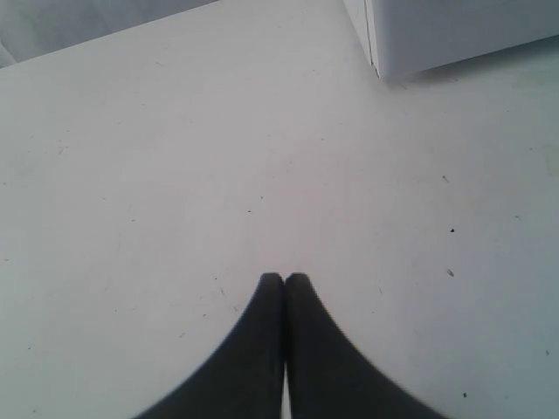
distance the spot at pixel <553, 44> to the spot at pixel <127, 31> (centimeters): 58.8
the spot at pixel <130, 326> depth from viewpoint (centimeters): 29.4
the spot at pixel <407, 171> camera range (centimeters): 34.1
